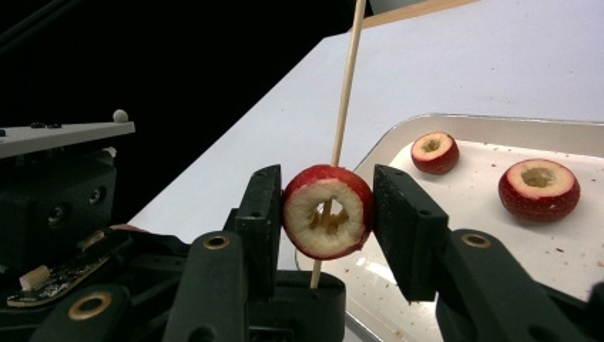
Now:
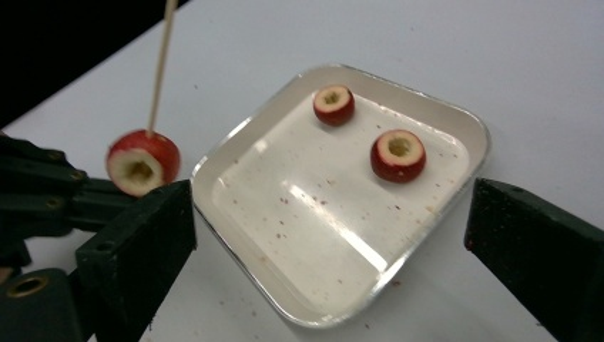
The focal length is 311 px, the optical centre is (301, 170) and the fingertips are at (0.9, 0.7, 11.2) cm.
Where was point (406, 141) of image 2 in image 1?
[544, 170]
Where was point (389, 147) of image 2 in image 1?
[524, 180]
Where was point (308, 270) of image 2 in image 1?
out of view
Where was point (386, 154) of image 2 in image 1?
[524, 187]
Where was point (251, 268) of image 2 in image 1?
out of view
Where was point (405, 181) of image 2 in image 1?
[558, 217]
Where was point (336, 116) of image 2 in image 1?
[442, 161]
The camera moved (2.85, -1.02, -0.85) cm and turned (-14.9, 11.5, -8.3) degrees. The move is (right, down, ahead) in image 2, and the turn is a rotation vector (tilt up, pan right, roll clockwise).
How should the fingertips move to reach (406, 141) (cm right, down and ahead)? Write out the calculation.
Match in image 1: (544, 170)
Lens distortion: small
Without the rotation = (544, 170) rotated by (14.9, -11.5, 8.3) degrees = (463, 120)
Parallax in x = 463 − 406 = 57 px
Pixels from centre = 463 − 301 = 162 px
Depth = (focal length × move right − pixels from centre × move ahead) ÷ parallax = (311 × 2.85 − 162 × (-0.85)) ÷ 57 = (886.35 − (-137.7)) ÷ 57 = 1024.05 ÷ 57 = 18.0 cm
Right of the camera = (x − centre x) × depth ÷ focal length = (406 − 301) × 18.0 ÷ 311 = 6.1 cm
Down from the camera = (y − centre y) × depth ÷ focal length = (141 − 170) × 18.0 ÷ 311 = -1.7 cm
From the fingertips = (right, down, depth) − fingertips = (6.1, -1.7, 18.0) − (0.9, 0.7, 11.2) = (5.2, -2.4, 6.8) cm
Would the fingertips close on that exact spot? no
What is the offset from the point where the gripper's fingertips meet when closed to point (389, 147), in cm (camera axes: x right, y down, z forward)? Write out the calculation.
Match in image 1: (524, 180)
Lens distortion: small
Without the rotation = (524, 180) rotated by (14.9, -11.5, 8.3) degrees = (445, 127)
Parallax in x = 445 − 389 = 56 px
Pixels from centre = 445 − 301 = 144 px
Depth = (focal length × move right − pixels from centre × move ahead) ÷ parallax = (311 × 2.85 − 144 × (-0.85)) ÷ 56 = (886.35 − (-122.4)) ÷ 56 = 1008.75 ÷ 56 = 18.0 cm
Right of the camera = (x − centre x) × depth ÷ focal length = (389 − 301) × 18.0 ÷ 311 = 5.1 cm
Down from the camera = (y − centre y) × depth ÷ focal length = (147 − 170) × 18.0 ÷ 311 = -1.3 cm
From the fingertips = (right, down, depth) − fingertips = (5.1, -1.3, 18.0) − (0.9, 0.7, 11.2) = (4.2, -2.0, 6.8) cm
Would the fingertips close on that exact spot? no
